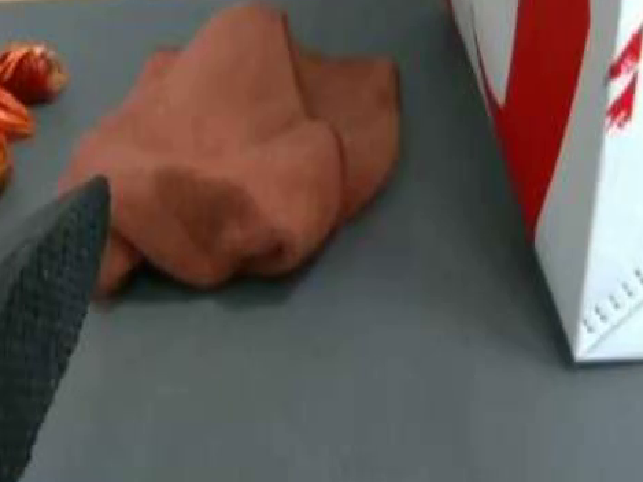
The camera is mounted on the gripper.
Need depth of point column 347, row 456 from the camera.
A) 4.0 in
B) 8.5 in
B) 8.5 in
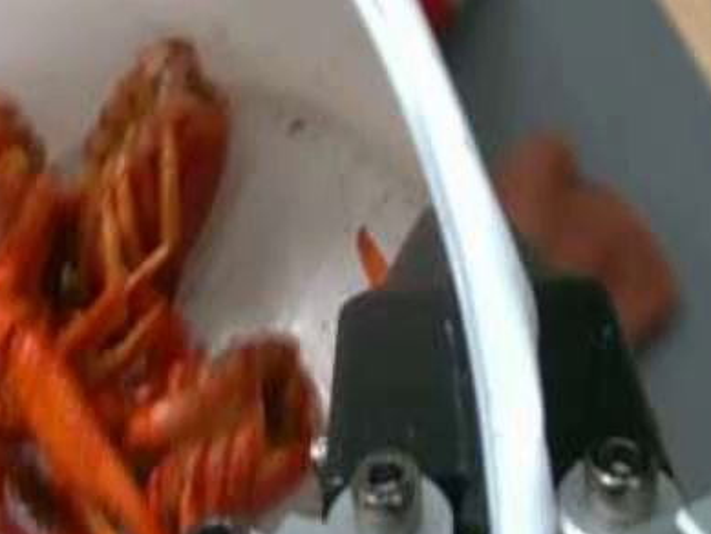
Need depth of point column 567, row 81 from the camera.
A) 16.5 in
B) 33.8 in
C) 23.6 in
A) 16.5 in
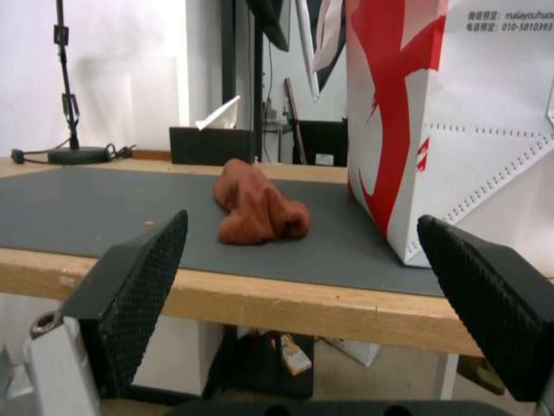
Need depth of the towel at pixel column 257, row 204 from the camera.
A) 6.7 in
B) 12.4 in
B) 12.4 in
